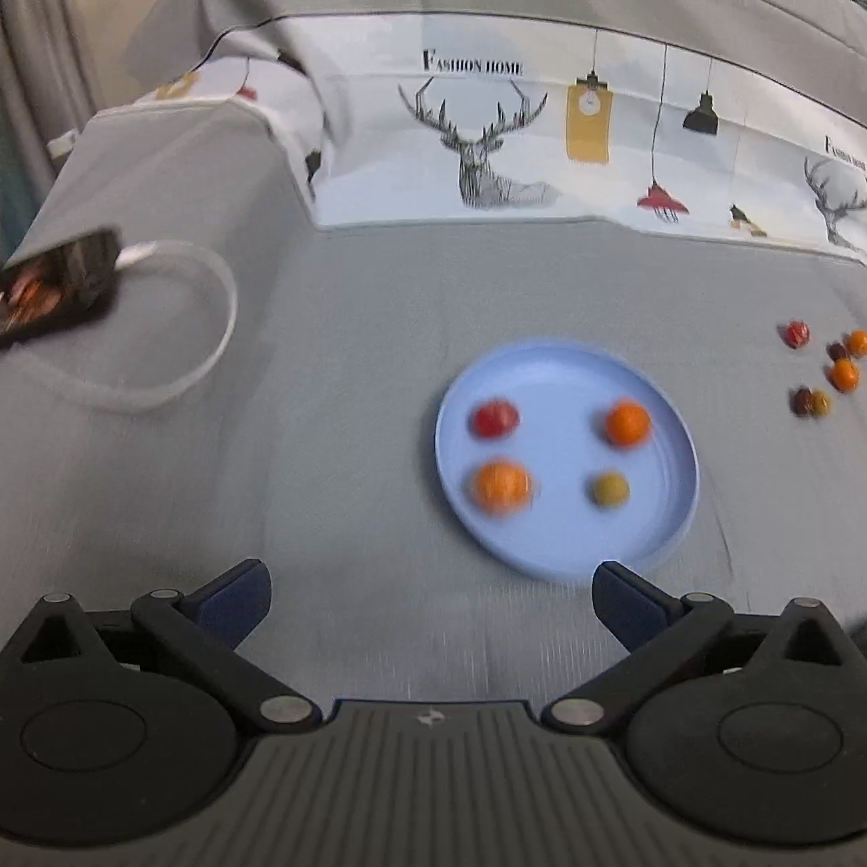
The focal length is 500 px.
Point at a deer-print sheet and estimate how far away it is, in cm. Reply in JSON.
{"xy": [447, 115], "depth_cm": 52.0}
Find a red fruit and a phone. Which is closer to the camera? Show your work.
Red fruit: pixel (495, 419), depth ≈ 35.7 cm
Phone: pixel (62, 287), depth ≈ 20.7 cm
Comparison: 20.7 < 35.7
Answer: phone
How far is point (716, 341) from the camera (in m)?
0.44
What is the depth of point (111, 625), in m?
0.08
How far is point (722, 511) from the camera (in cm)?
34.3
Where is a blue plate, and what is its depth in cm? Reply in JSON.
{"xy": [562, 389], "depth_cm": 38.9}
